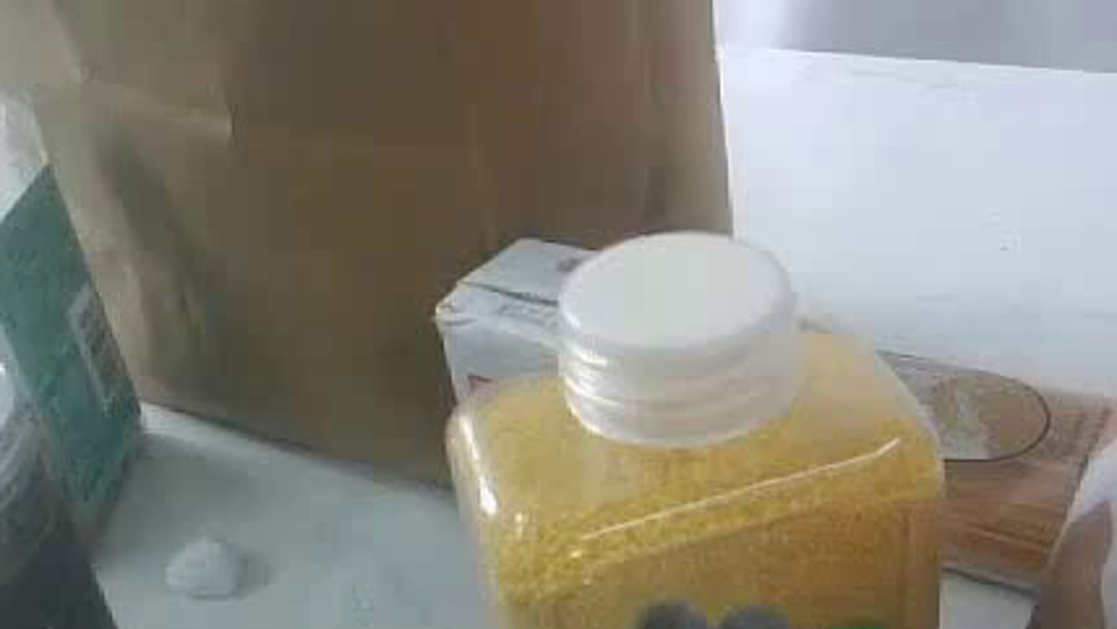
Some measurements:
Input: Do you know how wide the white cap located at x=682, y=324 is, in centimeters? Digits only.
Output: 3.9
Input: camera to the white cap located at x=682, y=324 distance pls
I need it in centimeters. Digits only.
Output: 20.7
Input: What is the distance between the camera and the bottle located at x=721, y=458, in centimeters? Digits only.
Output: 21.2
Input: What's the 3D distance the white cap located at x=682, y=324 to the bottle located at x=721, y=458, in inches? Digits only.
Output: 0.9
